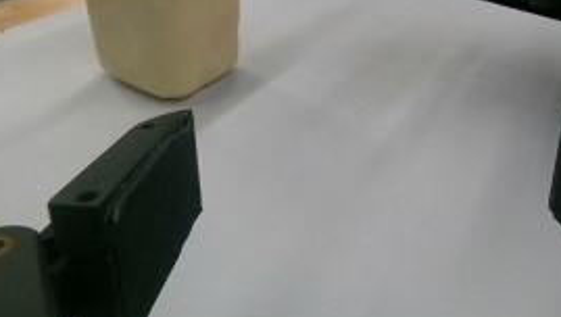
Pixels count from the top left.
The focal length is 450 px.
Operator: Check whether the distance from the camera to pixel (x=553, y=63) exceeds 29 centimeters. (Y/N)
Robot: Y.
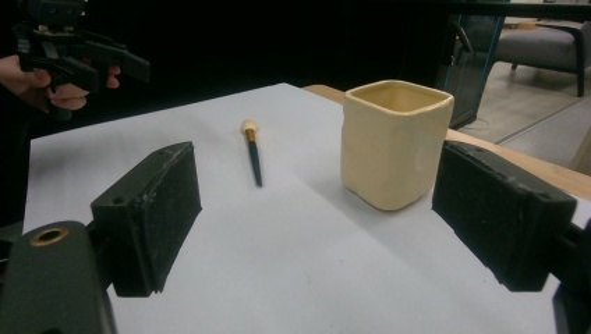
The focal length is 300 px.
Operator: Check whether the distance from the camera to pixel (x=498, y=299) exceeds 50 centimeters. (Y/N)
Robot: N.
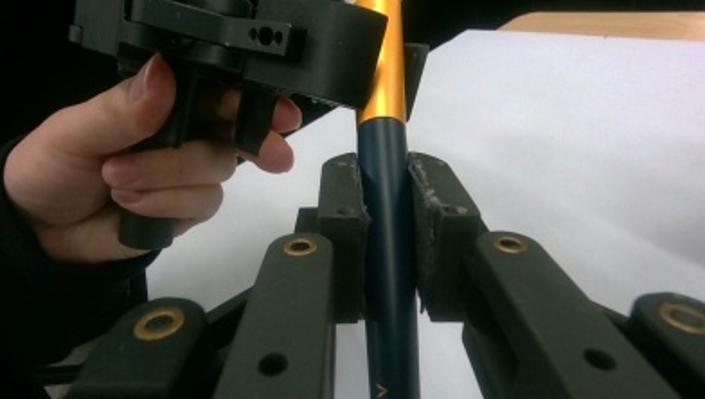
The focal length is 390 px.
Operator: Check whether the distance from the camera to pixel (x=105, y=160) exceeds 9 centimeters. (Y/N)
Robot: Y.
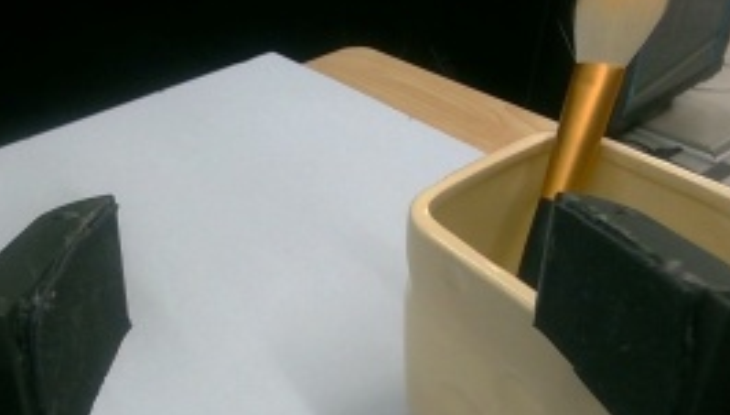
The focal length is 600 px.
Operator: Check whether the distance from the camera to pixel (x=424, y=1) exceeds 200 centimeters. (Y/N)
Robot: N.
